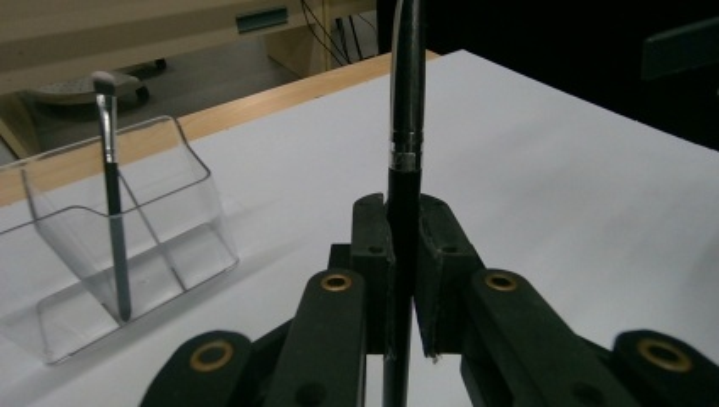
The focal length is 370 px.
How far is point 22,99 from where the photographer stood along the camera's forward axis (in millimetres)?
1559

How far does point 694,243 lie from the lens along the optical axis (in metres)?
0.30

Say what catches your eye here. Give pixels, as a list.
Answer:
- black brush (406,128)

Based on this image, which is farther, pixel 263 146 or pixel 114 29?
pixel 114 29

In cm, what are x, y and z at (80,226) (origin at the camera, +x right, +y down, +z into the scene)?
(-14.3, 1.2, 18.6)

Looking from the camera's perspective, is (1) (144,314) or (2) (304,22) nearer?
(1) (144,314)

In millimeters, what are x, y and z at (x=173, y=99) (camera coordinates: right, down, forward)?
(-879, -492, 1727)

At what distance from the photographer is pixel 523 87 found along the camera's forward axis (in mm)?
499

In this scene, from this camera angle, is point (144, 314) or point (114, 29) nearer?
point (144, 314)

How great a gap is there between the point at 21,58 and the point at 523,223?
1.40m

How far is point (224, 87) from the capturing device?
1.82 meters

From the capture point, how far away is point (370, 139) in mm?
403

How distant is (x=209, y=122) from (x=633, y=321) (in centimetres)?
46.5

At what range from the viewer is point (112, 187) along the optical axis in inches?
8.71

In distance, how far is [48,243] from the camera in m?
0.18

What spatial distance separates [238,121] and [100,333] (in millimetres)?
298

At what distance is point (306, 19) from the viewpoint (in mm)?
1547

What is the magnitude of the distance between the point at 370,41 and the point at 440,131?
1.76m
